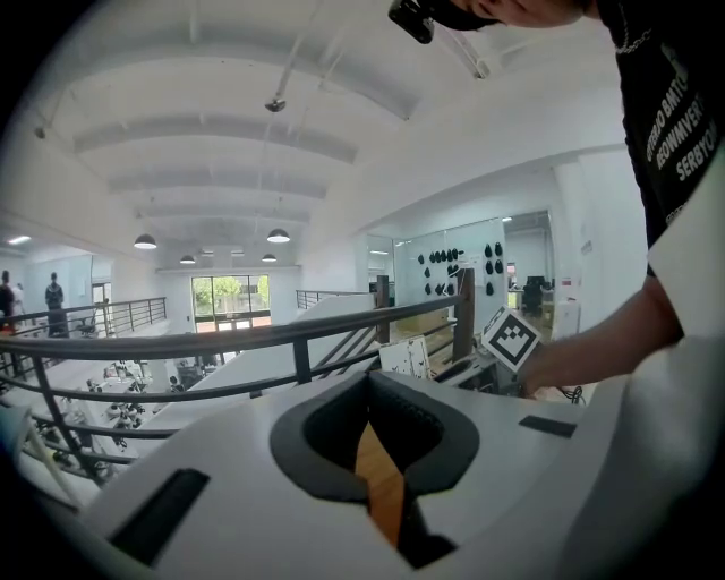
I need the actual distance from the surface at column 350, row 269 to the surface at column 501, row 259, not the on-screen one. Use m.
roughly 3.152 m
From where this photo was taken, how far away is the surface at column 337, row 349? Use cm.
roughly 229.6 cm
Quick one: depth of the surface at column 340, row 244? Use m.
roughly 4.112 m
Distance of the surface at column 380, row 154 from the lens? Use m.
roughly 2.526 m
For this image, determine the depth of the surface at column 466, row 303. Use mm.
roughly 1625 mm
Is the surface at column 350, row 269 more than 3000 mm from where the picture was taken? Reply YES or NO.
YES
